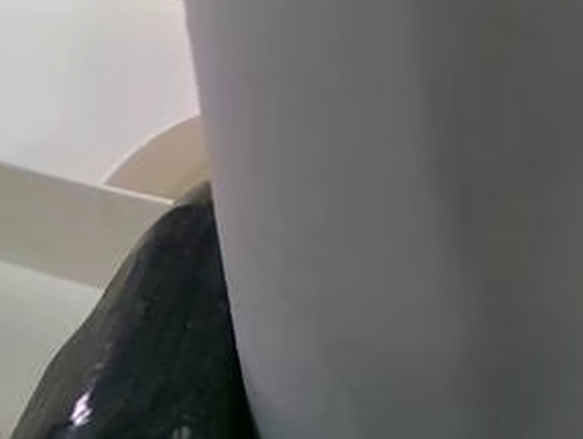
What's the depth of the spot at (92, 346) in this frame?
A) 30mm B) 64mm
B)
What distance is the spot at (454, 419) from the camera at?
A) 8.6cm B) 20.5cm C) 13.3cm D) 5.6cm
D)
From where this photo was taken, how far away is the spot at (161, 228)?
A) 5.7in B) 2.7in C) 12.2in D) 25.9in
B)
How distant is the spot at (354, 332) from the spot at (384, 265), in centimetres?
0.6cm
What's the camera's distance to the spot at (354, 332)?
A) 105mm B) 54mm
B)
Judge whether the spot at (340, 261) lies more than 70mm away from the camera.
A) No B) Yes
A)
